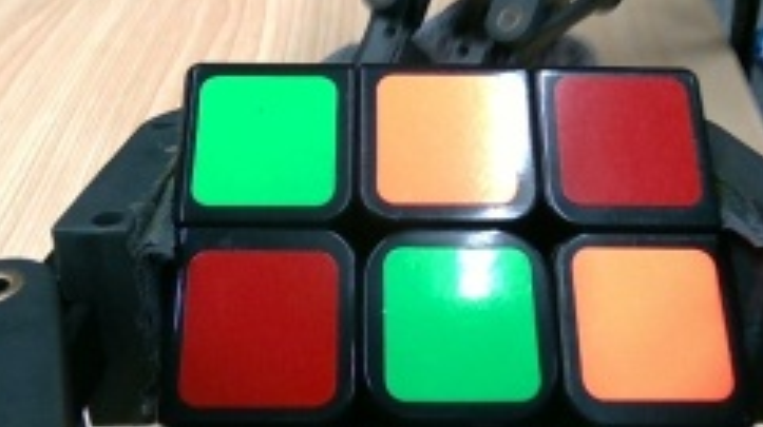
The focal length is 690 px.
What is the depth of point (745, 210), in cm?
8.1
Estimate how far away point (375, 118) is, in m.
0.085
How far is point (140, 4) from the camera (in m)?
0.370
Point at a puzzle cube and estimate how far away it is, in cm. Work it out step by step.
Position in the image: (460, 321)
Edge pixels: (175, 306), (736, 306)
Apparent span = 736 - 175 = 561 px
Physical span ~ 6.3 cm
Distance from the camera = focal length * physical span / apparent span = 690 * 6.3 / 561 = 7.7 cm
